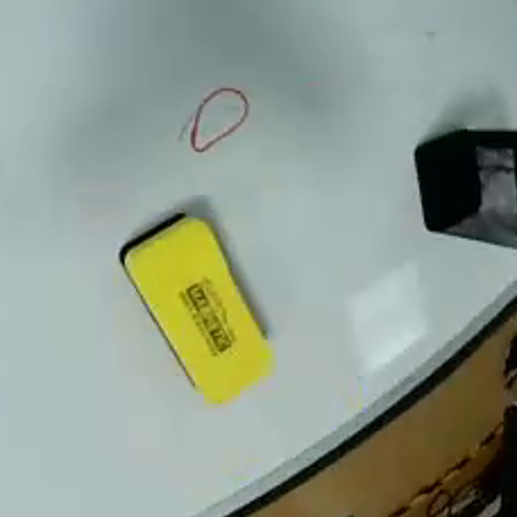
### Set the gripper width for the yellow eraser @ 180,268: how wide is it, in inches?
~2.0 inches

